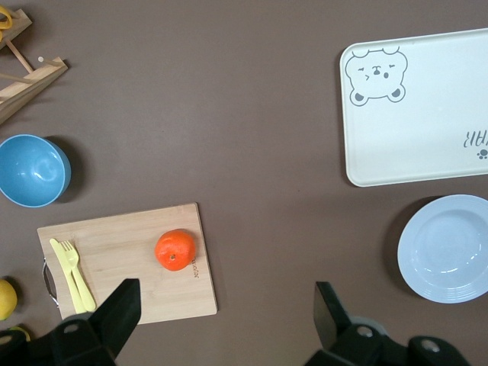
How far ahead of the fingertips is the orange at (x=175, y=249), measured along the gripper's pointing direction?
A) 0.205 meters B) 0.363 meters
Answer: B) 0.363 meters
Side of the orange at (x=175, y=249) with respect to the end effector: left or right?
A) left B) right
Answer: A) left
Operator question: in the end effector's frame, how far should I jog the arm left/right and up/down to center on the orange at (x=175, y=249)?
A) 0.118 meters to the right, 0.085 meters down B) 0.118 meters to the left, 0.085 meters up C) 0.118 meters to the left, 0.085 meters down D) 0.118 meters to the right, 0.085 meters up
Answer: C) 0.118 meters to the left, 0.085 meters down
